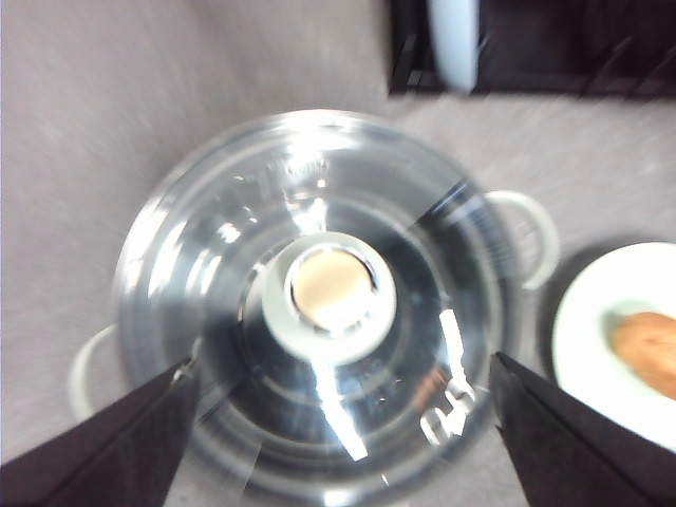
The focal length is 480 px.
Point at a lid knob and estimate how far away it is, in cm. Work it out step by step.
Location: (329, 286)
Edges: (307, 319), (356, 258)
Span in the image = sqrt((356 - 307)^2 + (319 - 258)^2) = 78 px
Real span: about 3.8 cm
Distance from the camera = focal length * real span / span in the image = 480 * 3.8 / 78 = 23.4 cm
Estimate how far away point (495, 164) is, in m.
0.472
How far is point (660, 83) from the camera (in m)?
0.478
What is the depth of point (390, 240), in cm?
39.7
